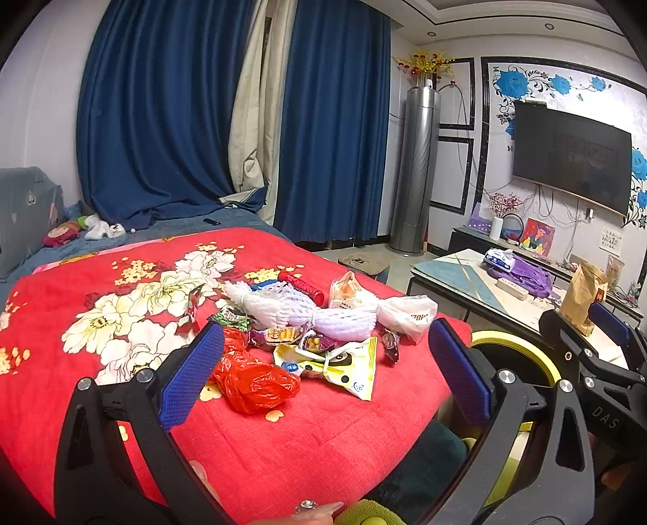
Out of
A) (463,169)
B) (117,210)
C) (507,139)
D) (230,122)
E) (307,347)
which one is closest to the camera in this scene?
(307,347)

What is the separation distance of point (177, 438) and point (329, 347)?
7.39 inches

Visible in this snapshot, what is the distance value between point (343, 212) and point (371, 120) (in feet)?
3.122

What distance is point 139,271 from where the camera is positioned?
421 millimetres

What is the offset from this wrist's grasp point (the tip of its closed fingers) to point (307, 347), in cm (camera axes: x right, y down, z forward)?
(-1.7, 6.4, 12.9)

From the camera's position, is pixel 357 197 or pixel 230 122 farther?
pixel 357 197

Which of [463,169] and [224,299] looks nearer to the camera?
[224,299]

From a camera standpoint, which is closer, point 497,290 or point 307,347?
point 307,347

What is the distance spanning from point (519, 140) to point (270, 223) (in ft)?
7.778

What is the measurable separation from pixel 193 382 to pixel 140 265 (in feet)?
1.666

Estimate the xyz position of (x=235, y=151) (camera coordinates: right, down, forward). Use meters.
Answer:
(-0.605, -0.722, 1.523)

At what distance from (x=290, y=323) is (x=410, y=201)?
234.8 cm

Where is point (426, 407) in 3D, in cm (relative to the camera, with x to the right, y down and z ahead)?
(11.8, 17.3, 23.0)

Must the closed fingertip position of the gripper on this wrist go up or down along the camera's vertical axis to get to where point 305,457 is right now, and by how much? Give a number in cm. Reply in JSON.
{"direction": "down", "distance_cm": 13.2}

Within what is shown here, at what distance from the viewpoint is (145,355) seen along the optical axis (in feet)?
0.765

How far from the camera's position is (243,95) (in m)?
1.394

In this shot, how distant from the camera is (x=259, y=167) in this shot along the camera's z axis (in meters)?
1.663

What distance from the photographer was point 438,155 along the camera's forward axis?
2.338m

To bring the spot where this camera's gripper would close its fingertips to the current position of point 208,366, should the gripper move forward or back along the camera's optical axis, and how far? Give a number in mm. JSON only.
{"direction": "back", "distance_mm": 42}

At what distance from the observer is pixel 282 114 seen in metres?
1.718

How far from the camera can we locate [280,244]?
65.6 centimetres

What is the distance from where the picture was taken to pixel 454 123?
6.872 feet

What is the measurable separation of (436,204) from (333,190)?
119.1cm

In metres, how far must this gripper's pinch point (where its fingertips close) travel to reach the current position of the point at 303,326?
0.164

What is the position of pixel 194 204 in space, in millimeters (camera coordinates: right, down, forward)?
(-884, -358, 1523)

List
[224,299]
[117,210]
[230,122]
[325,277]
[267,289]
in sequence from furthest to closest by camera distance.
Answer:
[230,122] > [117,210] > [325,277] > [224,299] > [267,289]

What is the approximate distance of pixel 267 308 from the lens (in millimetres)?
298
